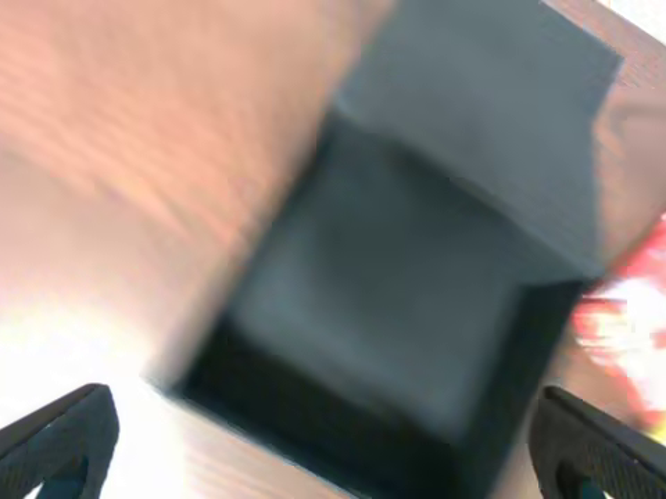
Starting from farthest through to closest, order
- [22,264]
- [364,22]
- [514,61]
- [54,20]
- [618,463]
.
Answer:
[514,61] → [364,22] → [54,20] → [22,264] → [618,463]

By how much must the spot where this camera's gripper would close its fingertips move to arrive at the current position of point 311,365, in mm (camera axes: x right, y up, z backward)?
(-11, -46, -216)

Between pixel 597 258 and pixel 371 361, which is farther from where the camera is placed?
pixel 597 258

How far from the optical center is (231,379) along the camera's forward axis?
299mm

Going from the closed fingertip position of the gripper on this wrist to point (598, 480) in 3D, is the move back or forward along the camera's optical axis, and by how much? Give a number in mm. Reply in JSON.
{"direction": "back", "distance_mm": 21}

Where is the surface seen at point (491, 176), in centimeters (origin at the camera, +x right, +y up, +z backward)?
(12.7, 5.8, -36.4)

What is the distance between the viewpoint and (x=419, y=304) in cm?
33.4

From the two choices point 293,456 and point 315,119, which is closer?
point 293,456

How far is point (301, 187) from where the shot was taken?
0.330 metres

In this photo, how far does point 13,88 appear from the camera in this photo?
0.984 ft

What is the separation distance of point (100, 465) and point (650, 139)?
473 millimetres

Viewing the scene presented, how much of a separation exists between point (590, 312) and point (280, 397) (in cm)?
24.4

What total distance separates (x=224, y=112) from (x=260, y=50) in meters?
0.059

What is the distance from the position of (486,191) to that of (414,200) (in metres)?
0.062

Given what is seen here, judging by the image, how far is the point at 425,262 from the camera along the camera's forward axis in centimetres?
34.0

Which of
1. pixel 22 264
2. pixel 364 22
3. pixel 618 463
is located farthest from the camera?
pixel 364 22

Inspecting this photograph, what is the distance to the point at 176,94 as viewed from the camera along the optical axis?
1.057ft

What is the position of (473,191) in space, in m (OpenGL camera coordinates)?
(0.111, 0.045, -0.358)

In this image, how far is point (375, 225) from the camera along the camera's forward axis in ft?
1.106

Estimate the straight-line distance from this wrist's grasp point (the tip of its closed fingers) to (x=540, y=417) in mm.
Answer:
46

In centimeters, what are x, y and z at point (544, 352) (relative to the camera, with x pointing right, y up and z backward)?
(16.2, -7.9, -34.8)

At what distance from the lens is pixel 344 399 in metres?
0.312

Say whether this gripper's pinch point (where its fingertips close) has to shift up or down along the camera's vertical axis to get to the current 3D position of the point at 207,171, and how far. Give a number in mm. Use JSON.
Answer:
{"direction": "up", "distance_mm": 90}

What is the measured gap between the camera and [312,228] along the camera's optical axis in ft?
1.073

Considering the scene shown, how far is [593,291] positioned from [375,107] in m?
0.227

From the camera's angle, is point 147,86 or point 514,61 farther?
point 514,61
